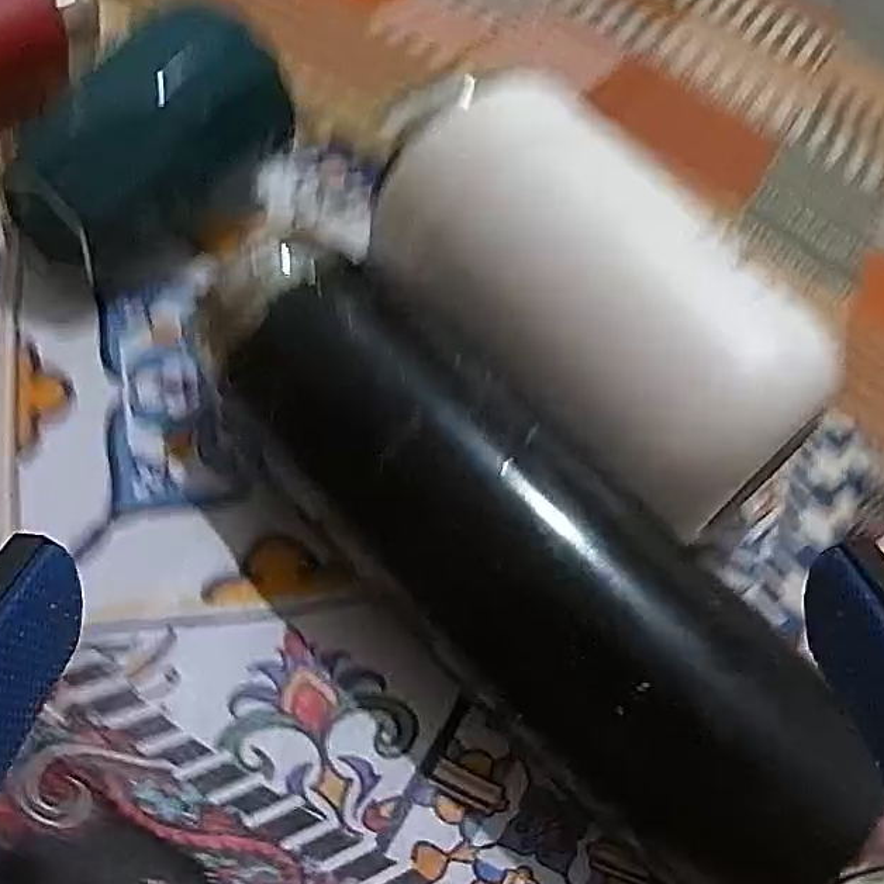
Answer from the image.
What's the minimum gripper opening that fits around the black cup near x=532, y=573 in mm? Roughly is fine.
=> about 54 mm
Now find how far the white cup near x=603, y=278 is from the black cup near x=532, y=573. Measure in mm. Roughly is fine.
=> about 79 mm
